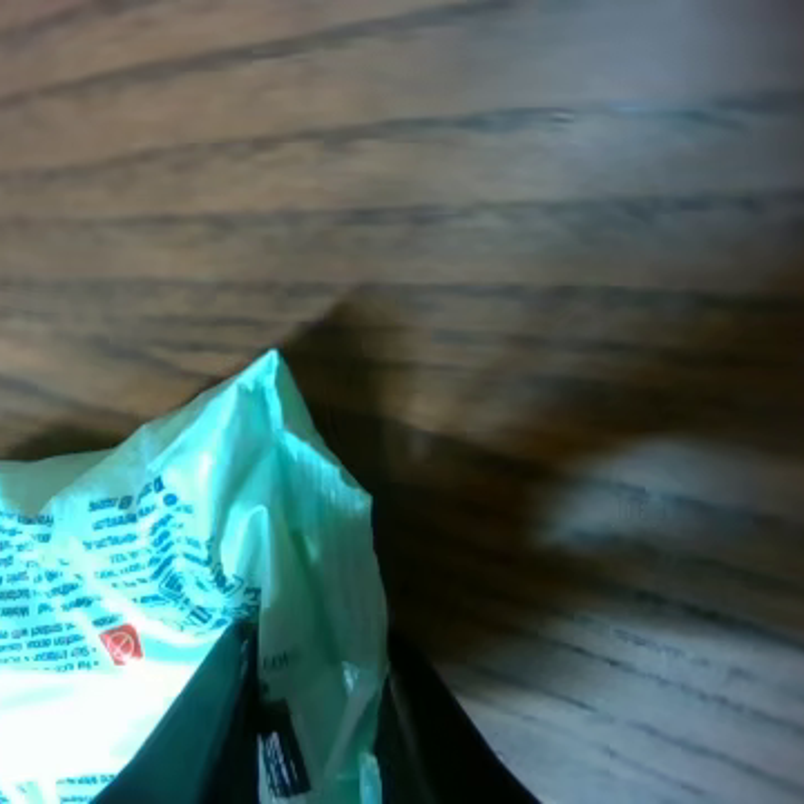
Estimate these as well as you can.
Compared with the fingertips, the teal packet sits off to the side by 0.036 m left.
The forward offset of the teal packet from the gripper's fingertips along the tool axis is 0.010 m.
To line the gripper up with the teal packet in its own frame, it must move 0.006 m up.
